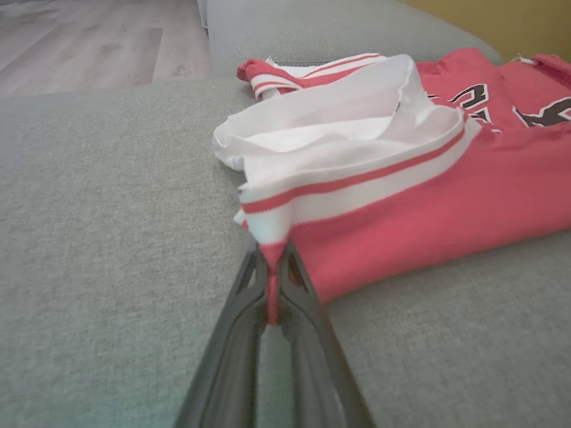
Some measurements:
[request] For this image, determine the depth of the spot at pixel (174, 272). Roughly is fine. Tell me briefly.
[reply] Close to 112 millimeters.
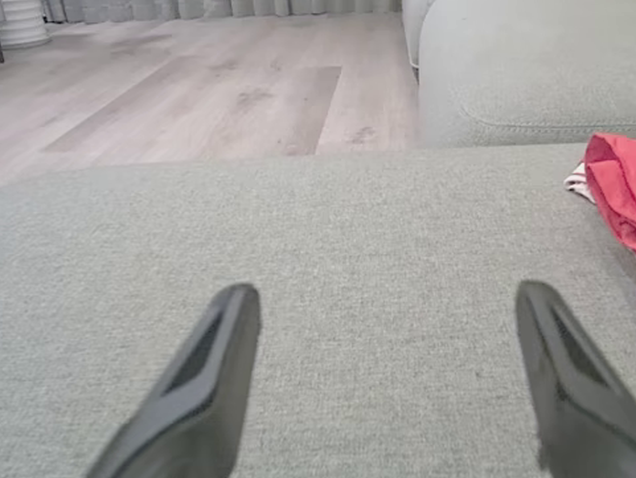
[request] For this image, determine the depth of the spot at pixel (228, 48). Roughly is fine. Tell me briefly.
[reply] Close to 2861 millimeters.
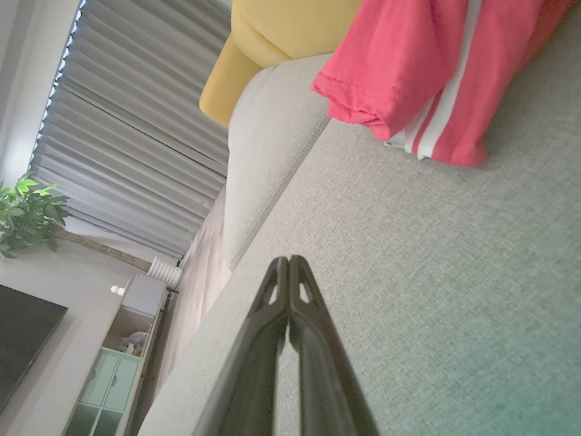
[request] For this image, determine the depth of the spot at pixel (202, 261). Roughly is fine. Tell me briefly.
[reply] Close to 2747 millimeters.
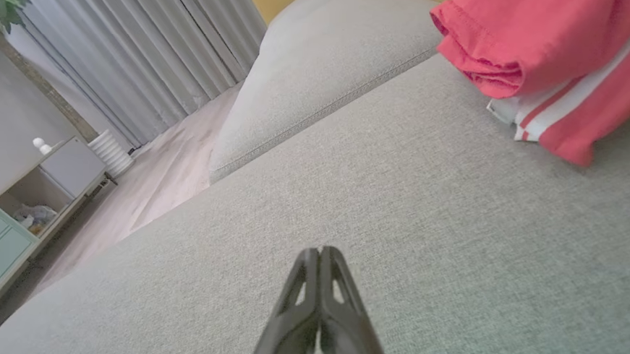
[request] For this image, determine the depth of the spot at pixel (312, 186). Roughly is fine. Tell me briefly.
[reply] Close to 288 millimeters.
